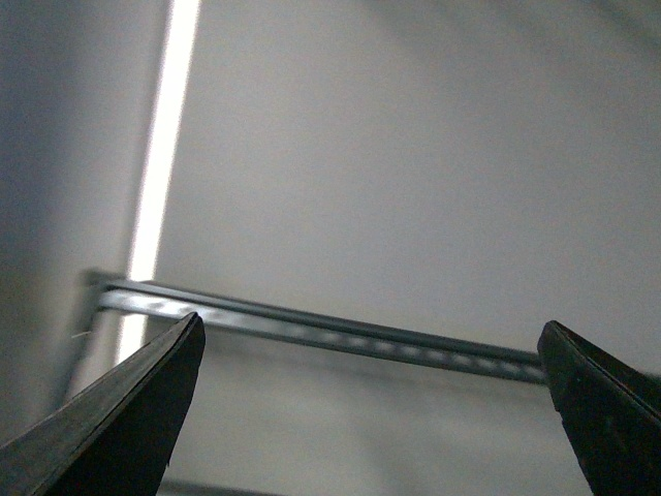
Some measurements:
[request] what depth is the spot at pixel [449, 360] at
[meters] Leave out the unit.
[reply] 0.808
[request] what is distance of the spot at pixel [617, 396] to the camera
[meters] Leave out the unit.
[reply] 0.074
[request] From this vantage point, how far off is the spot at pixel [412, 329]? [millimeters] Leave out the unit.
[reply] 839
